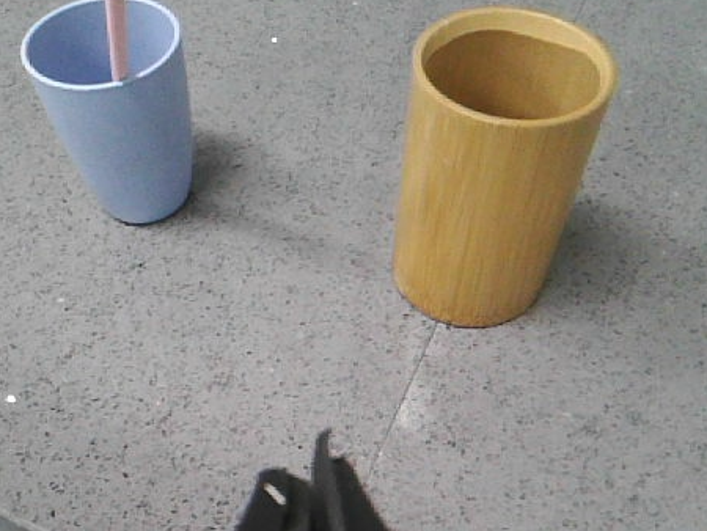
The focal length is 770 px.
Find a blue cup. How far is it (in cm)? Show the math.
Location: (126, 131)
Edge pixels: (61, 138), (186, 75)
Size in the image = sqrt((186 - 61)^2 + (138 - 75)^2) = 140 px
Physical size ≈ 7.1 cm
Distance from the camera = focal length * physical size / size in the image = 770 * 7.1 / 140 = 39.0 cm
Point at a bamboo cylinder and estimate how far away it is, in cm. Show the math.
Location: (512, 87)
Edge pixels: (424, 312), (535, 11)
Size in the image = sqrt((535 - 424)^2 + (312 - 11)^2) = 321 px
Physical size ≈ 14.8 cm
Distance from the camera = focal length * physical size / size in the image = 770 * 14.8 / 321 = 35.5 cm
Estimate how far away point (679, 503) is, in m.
0.337
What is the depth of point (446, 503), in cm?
34.2
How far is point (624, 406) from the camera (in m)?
0.367
